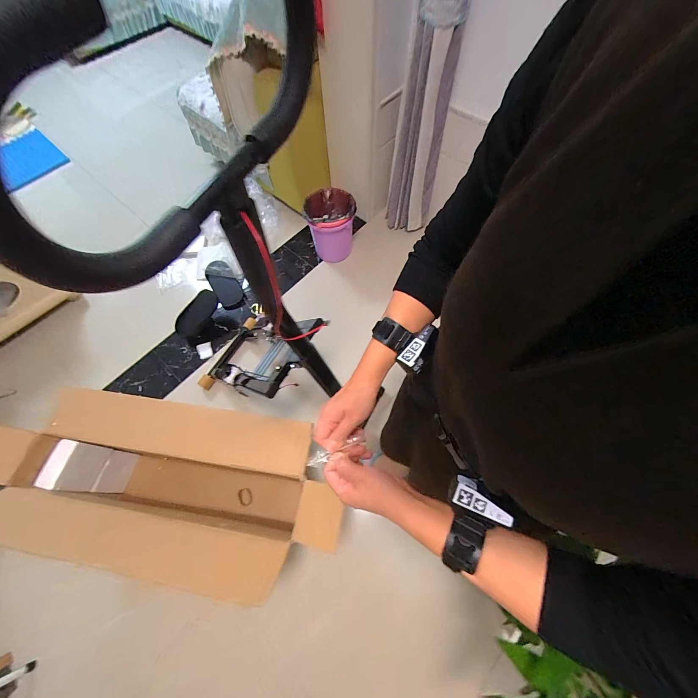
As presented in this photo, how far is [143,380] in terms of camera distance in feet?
4.657

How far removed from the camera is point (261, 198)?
176.3 centimetres

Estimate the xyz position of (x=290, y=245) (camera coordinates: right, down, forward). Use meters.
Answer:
(-0.328, -0.583, 1.697)

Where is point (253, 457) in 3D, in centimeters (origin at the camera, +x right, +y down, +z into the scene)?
(-28.1, 31.8, 88.2)

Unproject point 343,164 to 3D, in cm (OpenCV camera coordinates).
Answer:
(-2.8, -90.2, 147.5)

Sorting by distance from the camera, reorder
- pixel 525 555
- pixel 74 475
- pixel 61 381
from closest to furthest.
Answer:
pixel 525 555
pixel 74 475
pixel 61 381

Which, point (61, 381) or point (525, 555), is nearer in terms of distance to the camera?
point (525, 555)

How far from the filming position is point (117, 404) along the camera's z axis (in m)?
0.924

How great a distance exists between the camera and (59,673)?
1.073 metres

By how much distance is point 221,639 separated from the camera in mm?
1347

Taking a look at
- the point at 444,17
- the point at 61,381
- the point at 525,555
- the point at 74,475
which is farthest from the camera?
the point at 61,381

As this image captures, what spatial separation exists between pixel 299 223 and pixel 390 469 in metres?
1.477

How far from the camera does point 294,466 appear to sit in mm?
866

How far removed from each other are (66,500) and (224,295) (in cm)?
97.4

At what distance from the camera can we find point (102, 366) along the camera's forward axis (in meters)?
1.834

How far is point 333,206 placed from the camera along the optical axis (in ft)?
4.750

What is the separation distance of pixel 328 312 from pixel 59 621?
1736mm

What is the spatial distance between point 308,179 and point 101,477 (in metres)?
1.611

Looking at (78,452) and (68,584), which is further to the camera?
(68,584)

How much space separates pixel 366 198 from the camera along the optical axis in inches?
67.20

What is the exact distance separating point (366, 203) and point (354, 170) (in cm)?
22.6

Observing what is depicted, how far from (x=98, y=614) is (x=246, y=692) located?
0.678 meters

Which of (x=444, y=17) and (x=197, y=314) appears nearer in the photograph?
(x=444, y=17)
